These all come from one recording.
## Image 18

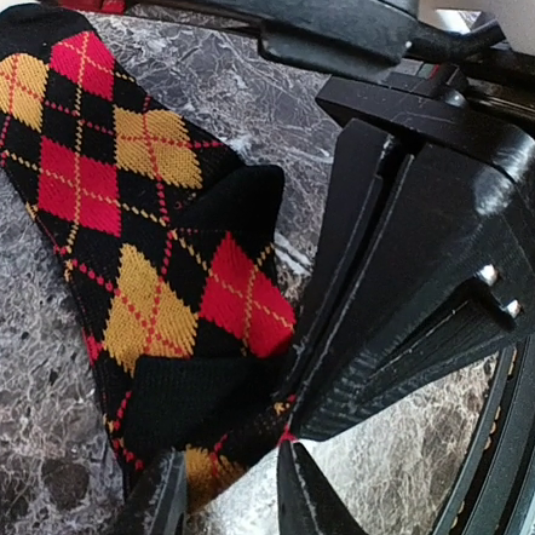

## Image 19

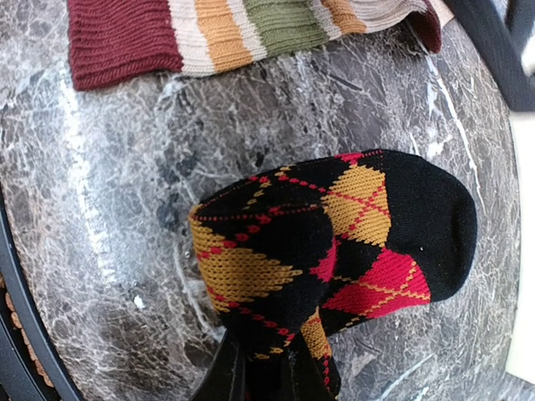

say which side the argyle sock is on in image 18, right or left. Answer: left
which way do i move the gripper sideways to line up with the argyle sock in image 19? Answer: right
